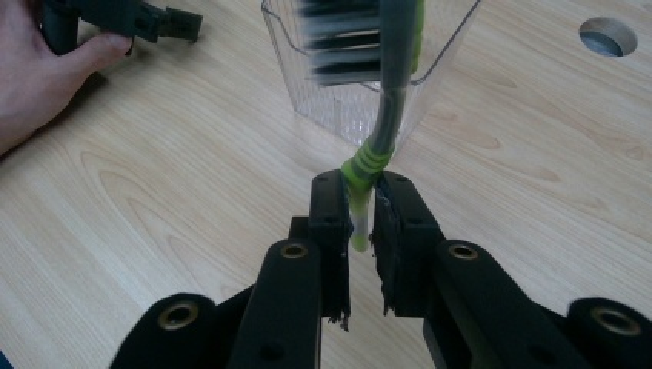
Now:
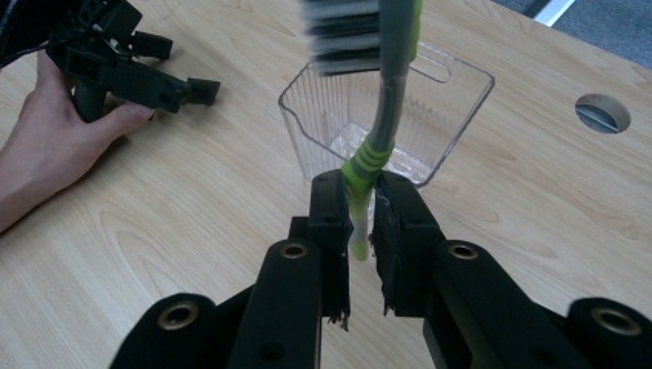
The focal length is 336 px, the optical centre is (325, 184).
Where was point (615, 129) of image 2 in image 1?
[620, 54]
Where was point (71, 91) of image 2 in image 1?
[38, 21]
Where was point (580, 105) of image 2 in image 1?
[584, 32]
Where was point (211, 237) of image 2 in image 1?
[198, 173]
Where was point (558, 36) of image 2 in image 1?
out of view
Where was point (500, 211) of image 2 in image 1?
[500, 137]
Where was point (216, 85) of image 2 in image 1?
[198, 18]
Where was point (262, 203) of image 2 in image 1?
[251, 138]
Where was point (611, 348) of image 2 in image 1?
on the gripper
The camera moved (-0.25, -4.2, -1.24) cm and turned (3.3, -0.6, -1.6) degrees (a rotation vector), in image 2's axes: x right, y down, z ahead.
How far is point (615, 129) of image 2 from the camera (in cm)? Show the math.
In image 1: (620, 54)
Lens distortion: small
Without the rotation = (620, 54) rotated by (-3.3, 0.6, 1.6) degrees = (624, 83)
Parallax in y = 83 − 129 = -46 px
Pixels from centre = 83 − 184 = -101 px
Depth = (focal length × move down − pixels from centre × move ahead) ÷ parallax = (336 × (-4.2) − (-101) × (-1.24)) ÷ (-46) = (-1411.2 − 125.24) ÷ (-46) = -1536.44 ÷ (-46) = 33.4 cm
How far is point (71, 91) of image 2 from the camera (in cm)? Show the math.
In image 1: (38, 21)
Lens distortion: small
Without the rotation = (38, 21) rotated by (-3.3, 0.6, 1.6) degrees = (56, 38)
Parallax in y = 38 − 91 = -53 px
Pixels from centre = 38 − 184 = -146 px
Depth = (focal length × move down − pixels from centre × move ahead) ÷ parallax = (336 × (-4.2) − (-146) × (-1.24)) ÷ (-53) = (-1411.2 − 181.04) ÷ (-53) = -1592.24 ÷ (-53) = 30.0 cm
